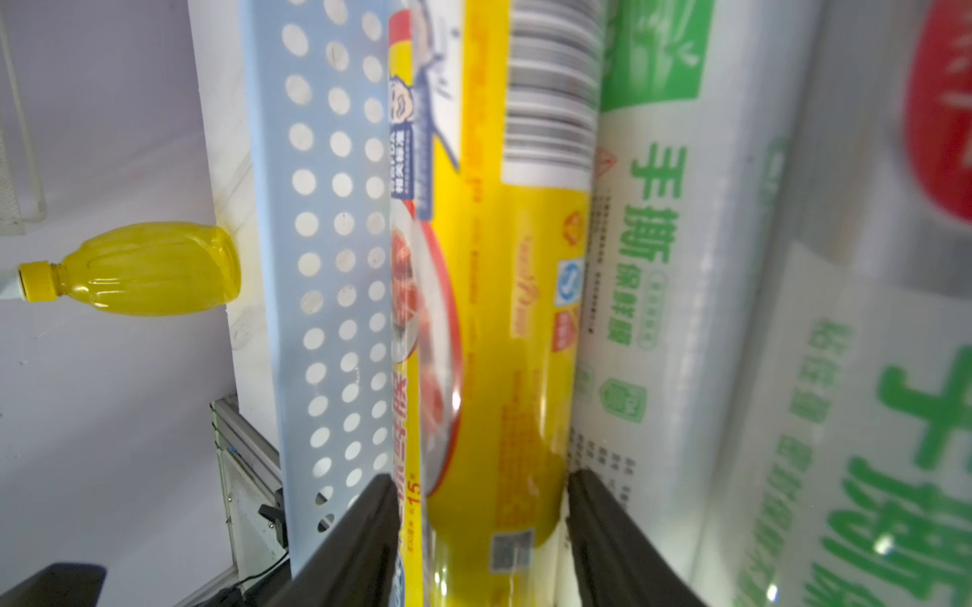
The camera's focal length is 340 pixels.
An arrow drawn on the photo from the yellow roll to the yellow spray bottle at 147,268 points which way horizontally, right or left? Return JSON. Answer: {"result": "left"}
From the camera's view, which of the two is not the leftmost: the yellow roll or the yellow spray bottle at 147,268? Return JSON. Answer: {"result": "the yellow roll"}
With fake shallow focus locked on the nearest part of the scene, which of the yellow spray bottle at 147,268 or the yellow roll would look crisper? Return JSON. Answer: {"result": "the yellow roll"}
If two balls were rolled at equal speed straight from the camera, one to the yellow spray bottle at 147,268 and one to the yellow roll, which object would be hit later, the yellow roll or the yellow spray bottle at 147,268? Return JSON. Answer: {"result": "the yellow spray bottle"}
